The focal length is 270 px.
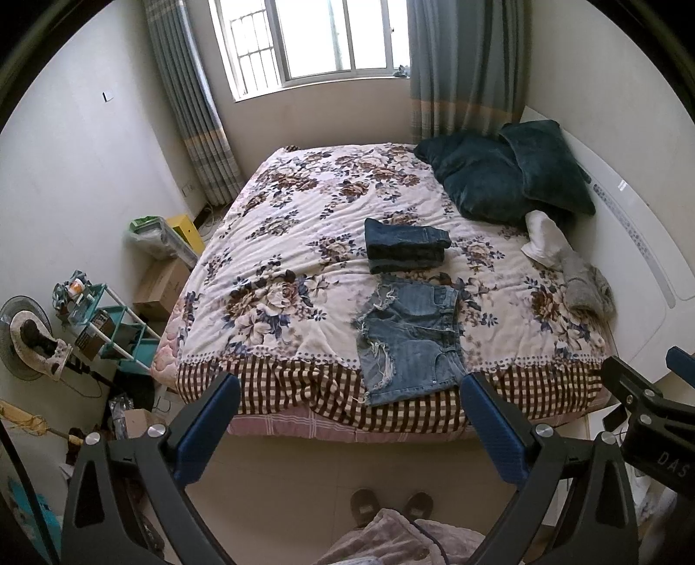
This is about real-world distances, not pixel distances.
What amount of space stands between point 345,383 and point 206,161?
7.070 feet

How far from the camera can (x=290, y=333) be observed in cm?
80.7

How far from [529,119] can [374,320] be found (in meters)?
1.713

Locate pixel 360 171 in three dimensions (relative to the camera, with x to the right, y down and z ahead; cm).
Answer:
(4.9, -69.8, 139.6)

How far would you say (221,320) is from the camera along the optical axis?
2.838ft

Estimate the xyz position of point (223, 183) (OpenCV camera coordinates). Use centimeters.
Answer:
(-113.4, -98.8, 202.4)

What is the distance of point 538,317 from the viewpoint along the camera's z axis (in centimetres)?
75.7

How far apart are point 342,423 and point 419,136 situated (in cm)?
186.5

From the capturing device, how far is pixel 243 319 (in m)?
0.857

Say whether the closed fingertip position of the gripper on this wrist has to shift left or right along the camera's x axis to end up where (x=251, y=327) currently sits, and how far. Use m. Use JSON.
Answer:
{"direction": "left", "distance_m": 0.330}

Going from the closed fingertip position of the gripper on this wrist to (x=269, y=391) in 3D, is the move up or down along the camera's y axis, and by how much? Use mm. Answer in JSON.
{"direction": "down", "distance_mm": 237}

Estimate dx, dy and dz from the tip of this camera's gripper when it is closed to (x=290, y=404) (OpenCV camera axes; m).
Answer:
(-0.167, 0.266, 0.544)

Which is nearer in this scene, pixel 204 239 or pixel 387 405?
pixel 387 405

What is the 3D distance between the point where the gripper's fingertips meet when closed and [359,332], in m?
0.665

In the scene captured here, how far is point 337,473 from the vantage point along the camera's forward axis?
0.906 m

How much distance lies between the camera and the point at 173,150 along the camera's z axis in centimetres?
160.1

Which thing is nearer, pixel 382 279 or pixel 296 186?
pixel 382 279

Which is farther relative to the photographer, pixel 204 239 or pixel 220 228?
pixel 204 239

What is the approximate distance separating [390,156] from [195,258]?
1.519 m

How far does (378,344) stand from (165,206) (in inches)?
78.47

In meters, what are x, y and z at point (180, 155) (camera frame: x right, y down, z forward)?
(-1.458, -1.185, 1.686)

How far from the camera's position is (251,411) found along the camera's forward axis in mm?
680

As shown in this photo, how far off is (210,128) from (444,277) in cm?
203.0

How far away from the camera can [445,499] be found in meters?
0.786

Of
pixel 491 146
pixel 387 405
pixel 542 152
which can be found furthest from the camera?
pixel 491 146

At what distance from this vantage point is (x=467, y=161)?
3.557 feet

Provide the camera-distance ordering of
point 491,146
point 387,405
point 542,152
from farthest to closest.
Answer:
point 491,146, point 542,152, point 387,405
